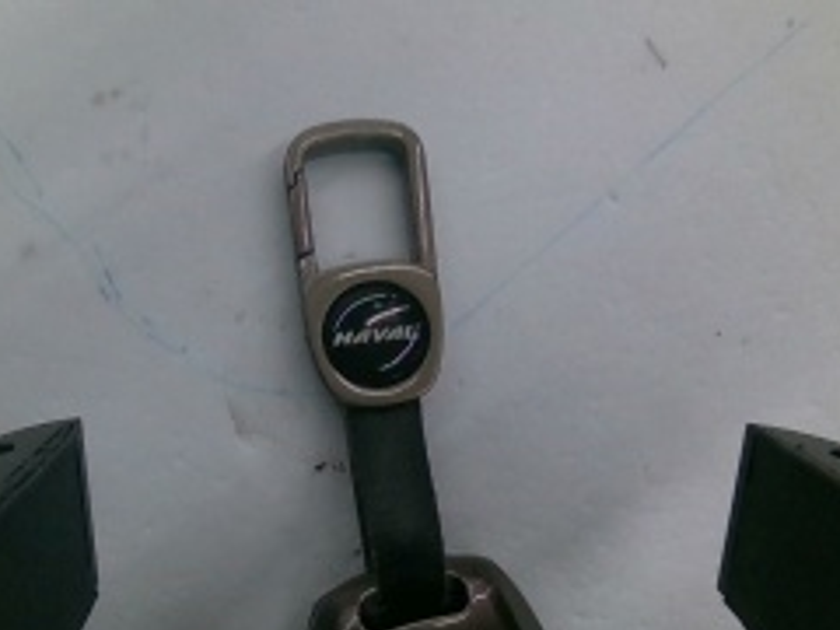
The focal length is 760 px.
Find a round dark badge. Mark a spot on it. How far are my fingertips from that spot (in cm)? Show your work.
Where the fingertips would meet: pixel (401, 463), depth ≈ 11.2 cm
Round dark badge: pixel (376, 323), depth ≈ 11.2 cm
Forward = object depth - fingertip depth = 11.2 - 11.2 = 0.0 cm
Right of the fingertips ≈ -0.4 cm
Down from the fingertips ≈ -2.1 cm
Straight-line distance = √(forward² + right² + down²) = √(0.0² + (-0.4)² + (-2.1)²) = 2.1 cm
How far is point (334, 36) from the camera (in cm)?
12.0
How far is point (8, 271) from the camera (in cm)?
11.7
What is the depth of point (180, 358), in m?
0.119
